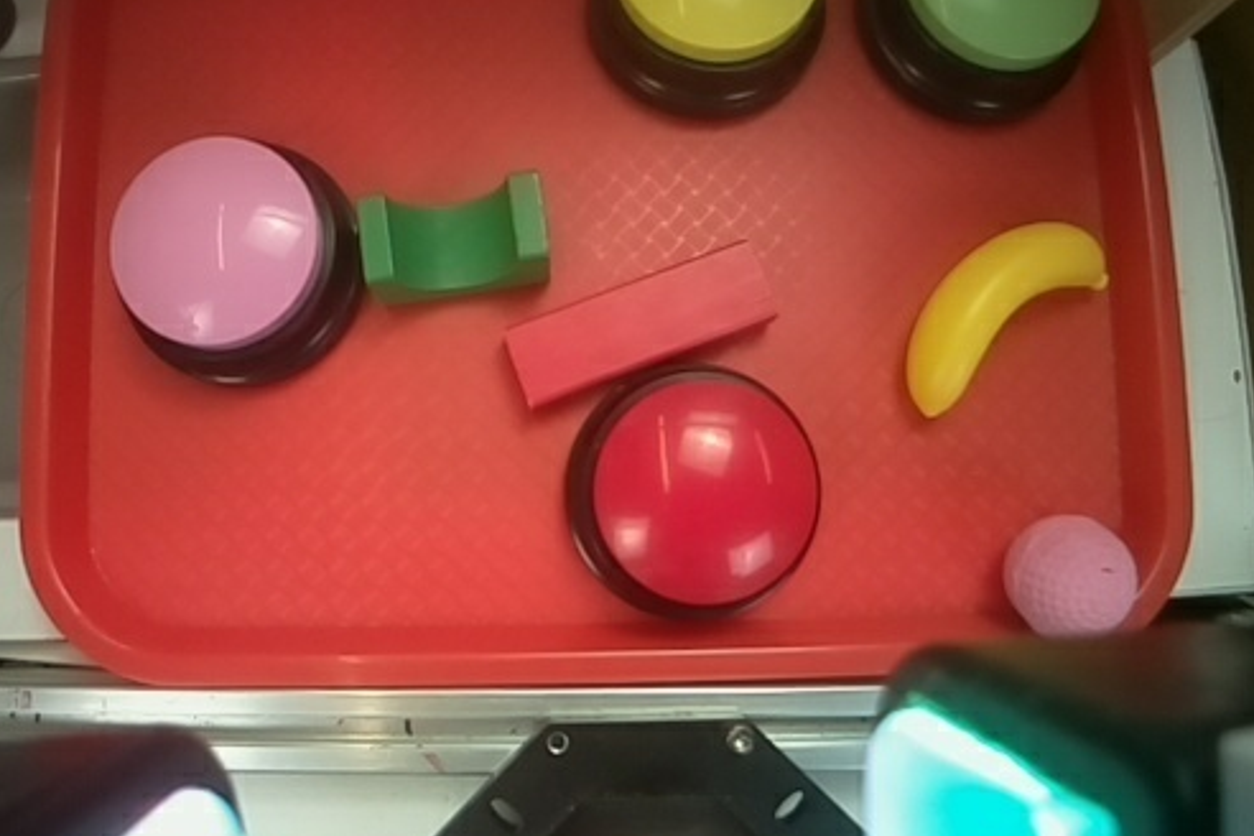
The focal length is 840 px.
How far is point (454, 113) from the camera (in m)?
0.314
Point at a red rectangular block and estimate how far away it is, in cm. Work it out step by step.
Location: (648, 319)
Opposite edges: (515, 370), (763, 277)
Size in the image = sqrt((763 - 515)^2 + (370 - 277)^2) = 265 px
True size: about 9.4 cm
Depth = focal length * true size / size in the image = 840 * 9.4 / 265 = 29.8 cm
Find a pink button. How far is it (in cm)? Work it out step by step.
Location: (217, 225)
Opposite edges: (110, 243), (322, 243)
Size in the image = 322 - 110 = 212 px
True size: about 7.5 cm
Depth = focal length * true size / size in the image = 840 * 7.5 / 212 = 29.7 cm
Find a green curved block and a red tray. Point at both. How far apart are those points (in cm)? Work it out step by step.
Green curved block: at (485, 243), depth: about 29.7 cm
Red tray: at (347, 523), depth: about 30.5 cm
Offset in the image plane: about 11.2 cm
Depth offset = 30.5 - 29.7 = 0.8 cm
Total distance = sqrt(offset in the image plane^2 + depth offset^2) = sqrt(11.2^2 + 0.8^2) = 11.2 cm
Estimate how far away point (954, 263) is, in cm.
31.1
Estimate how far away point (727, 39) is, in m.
0.286
